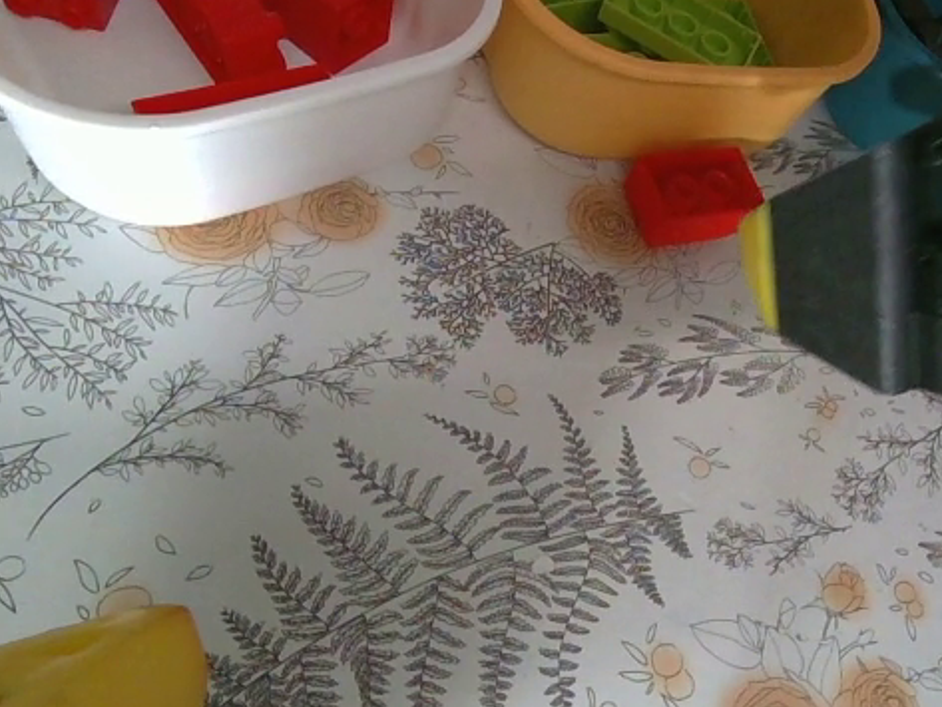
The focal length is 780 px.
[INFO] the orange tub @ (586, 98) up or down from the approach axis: up
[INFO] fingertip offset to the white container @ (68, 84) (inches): 6.9 left / 1.6 up / 8.2 forward
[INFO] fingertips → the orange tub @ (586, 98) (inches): 9.0
